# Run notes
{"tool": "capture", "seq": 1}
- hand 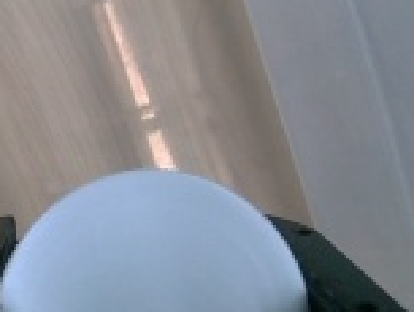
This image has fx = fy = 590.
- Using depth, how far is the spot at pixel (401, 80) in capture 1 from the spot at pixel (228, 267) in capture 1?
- approximately 9.3in
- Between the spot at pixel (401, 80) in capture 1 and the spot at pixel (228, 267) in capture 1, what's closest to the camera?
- the spot at pixel (228, 267) in capture 1
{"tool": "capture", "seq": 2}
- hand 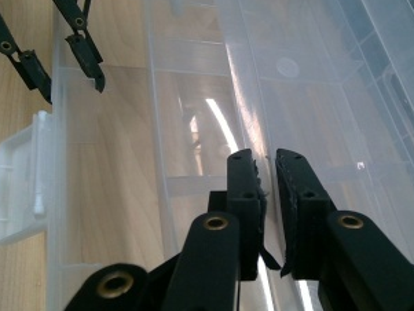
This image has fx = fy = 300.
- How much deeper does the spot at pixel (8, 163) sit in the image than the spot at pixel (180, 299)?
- approximately 6.3in
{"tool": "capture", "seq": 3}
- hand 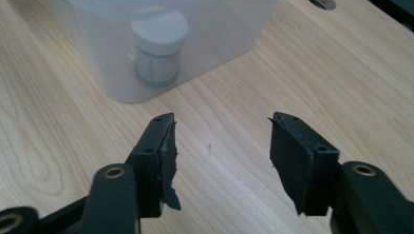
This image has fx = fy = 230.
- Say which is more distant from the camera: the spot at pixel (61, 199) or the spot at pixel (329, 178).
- the spot at pixel (61, 199)
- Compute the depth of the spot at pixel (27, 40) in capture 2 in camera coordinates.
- approximately 12.5in
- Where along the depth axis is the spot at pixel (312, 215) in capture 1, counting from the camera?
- approximately 10.6in
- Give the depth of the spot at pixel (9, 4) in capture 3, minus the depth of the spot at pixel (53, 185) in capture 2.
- 1.6in
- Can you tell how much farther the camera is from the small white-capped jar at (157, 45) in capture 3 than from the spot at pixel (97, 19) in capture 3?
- approximately 1.3in
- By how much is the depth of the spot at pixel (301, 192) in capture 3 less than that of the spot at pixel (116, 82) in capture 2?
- 9.7in
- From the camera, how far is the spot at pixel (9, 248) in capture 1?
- approximately 3.6in
